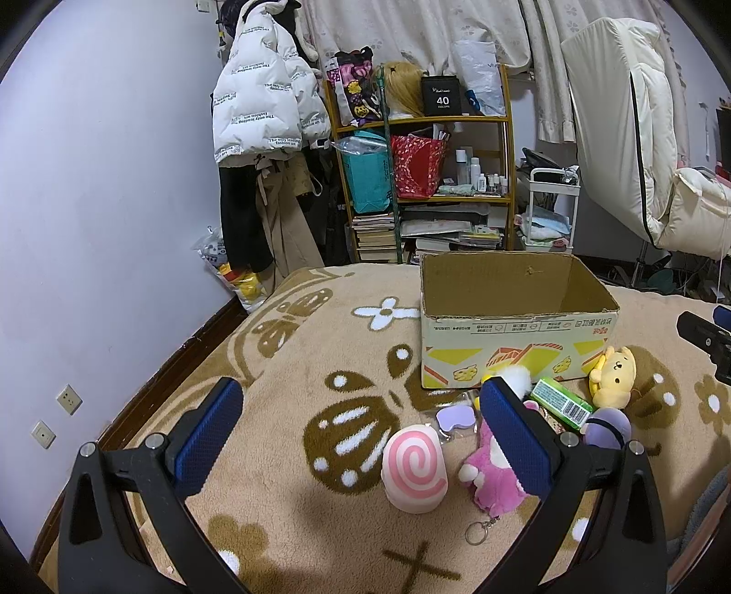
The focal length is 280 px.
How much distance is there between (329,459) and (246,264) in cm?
99.9

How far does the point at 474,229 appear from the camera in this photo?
3.605 ft

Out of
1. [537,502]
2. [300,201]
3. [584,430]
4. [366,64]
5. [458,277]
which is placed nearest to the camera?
[537,502]

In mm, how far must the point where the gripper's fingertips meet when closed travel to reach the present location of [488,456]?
180

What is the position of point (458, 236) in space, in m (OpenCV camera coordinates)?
(0.404, -0.257, 1.115)

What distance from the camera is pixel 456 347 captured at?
0.274 m

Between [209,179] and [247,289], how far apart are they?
545 millimetres

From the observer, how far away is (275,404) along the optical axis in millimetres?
337

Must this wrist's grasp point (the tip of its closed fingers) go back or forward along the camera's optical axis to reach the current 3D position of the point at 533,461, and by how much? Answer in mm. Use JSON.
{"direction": "back", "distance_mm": 70}

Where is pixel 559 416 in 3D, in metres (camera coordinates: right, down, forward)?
(0.207, 0.123, 0.222)

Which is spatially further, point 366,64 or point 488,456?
point 366,64

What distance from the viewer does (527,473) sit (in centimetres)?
6.1

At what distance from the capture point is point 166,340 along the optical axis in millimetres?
979

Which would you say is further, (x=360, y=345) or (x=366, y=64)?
(x=366, y=64)

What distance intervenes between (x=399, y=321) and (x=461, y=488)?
269 mm

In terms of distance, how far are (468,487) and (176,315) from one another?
47.50 inches

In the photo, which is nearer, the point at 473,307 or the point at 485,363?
the point at 485,363

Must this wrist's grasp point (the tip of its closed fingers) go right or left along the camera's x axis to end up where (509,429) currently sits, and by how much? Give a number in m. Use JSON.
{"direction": "right", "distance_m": 0.050}

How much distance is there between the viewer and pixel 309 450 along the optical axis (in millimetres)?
276

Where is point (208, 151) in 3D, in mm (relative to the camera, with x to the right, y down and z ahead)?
(-700, -668, 1021)

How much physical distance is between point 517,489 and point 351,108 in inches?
45.88

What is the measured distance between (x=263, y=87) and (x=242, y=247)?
629mm

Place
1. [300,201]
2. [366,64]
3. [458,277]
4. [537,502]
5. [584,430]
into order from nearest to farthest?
[537,502] → [584,430] → [458,277] → [366,64] → [300,201]

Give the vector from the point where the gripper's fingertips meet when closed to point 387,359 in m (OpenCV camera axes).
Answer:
(0.035, 0.048, 0.242)

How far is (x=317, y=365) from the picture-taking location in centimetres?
37.9

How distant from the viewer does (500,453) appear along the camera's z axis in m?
0.203

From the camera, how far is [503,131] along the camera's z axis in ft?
2.921
